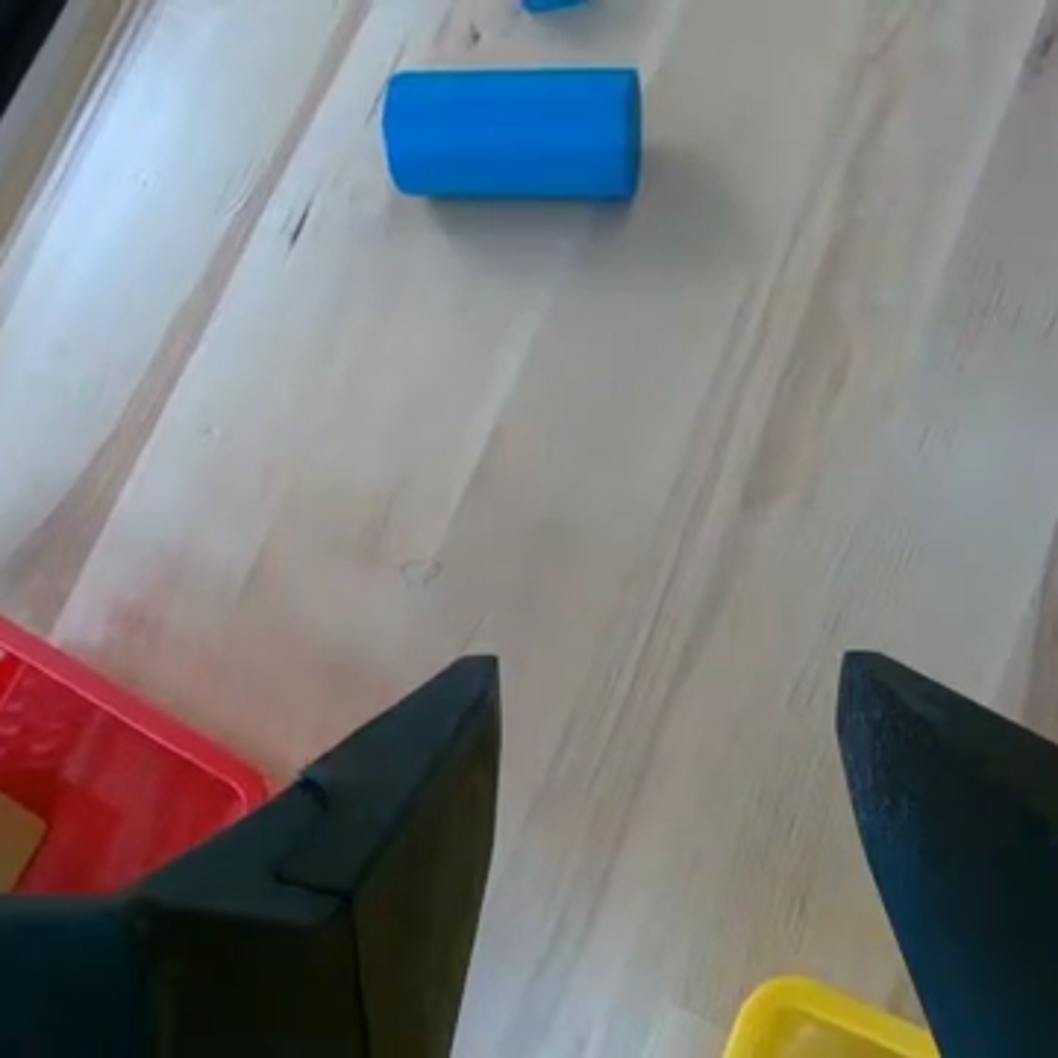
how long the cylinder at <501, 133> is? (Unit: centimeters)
about 6.4 centimeters
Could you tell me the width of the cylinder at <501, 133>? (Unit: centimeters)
about 2.9 centimeters
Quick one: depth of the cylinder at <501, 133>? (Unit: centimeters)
about 23.3 centimeters
